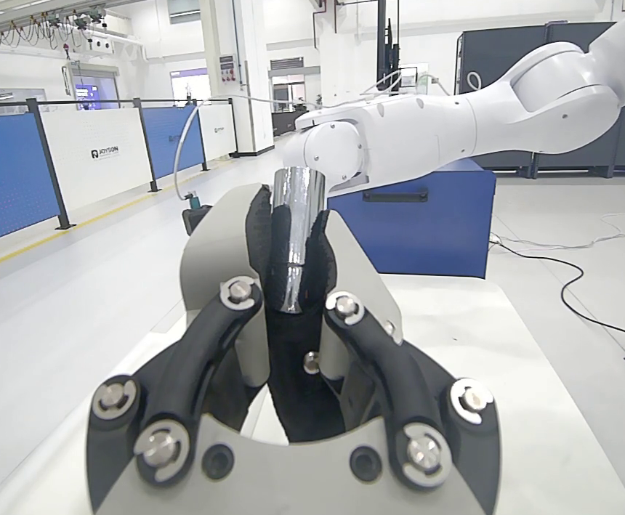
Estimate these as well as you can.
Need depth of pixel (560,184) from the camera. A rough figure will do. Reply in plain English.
Pixel (560,184) is at a depth of 365 cm.
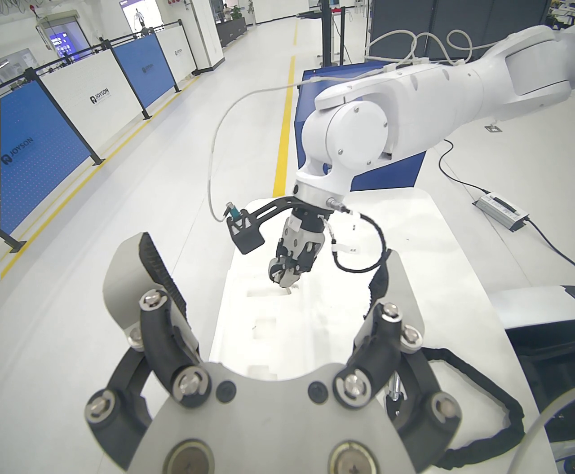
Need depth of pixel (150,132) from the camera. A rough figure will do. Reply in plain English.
Pixel (150,132) is at a depth of 324 cm.
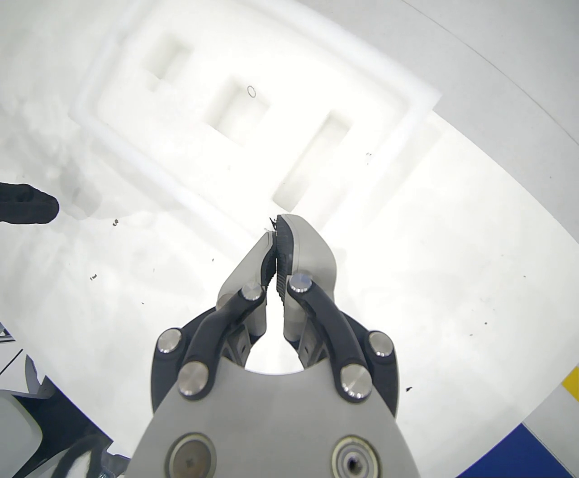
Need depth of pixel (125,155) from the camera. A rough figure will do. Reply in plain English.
Pixel (125,155) is at a depth of 21 cm.
